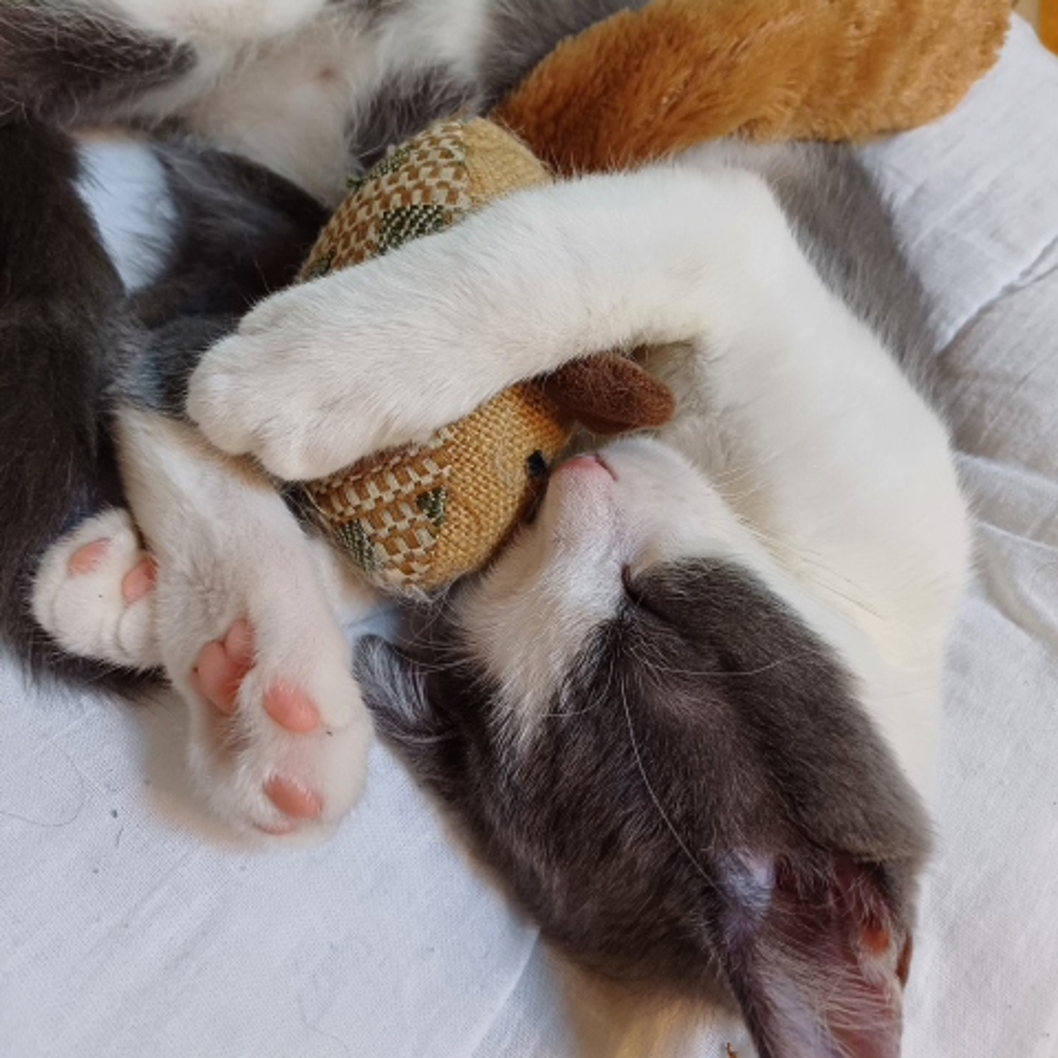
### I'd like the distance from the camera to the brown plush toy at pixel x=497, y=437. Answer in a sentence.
The brown plush toy at pixel x=497, y=437 sits 0.238m from the camera.

